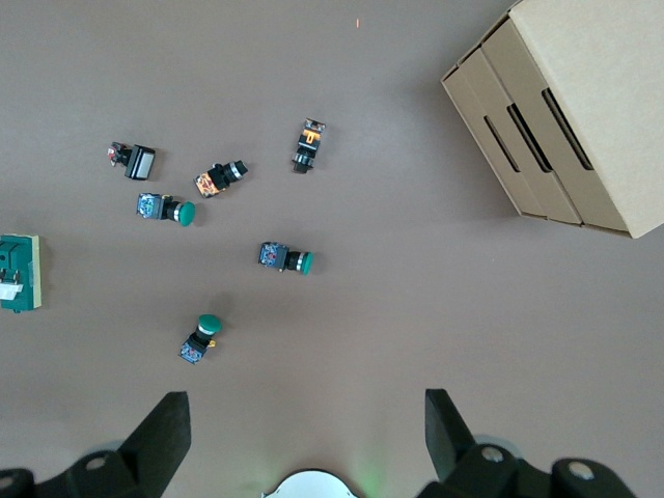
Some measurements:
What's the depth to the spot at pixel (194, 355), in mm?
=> 644 mm
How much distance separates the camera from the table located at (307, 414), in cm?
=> 69.0 cm
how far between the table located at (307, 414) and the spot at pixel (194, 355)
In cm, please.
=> 21.7 cm
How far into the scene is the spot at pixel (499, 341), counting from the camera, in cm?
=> 66.1 cm
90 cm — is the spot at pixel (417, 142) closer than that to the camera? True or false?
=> True
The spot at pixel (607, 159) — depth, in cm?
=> 36.2 cm
